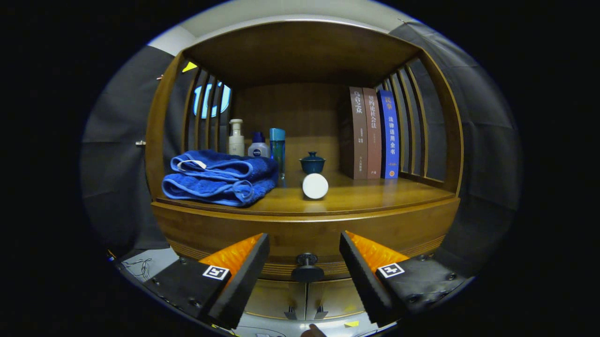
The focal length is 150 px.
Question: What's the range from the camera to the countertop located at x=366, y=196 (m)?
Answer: Approx. 0.219 m.

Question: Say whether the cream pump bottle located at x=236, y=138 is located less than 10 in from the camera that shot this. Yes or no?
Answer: No.

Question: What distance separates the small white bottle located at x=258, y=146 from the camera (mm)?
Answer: Approx. 398 mm.

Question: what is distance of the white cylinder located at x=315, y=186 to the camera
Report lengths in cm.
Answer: Approx. 21.1 cm.

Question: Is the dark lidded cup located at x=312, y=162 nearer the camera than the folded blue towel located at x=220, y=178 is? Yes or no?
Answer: No.

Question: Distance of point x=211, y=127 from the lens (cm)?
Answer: Approx. 36.4 cm.

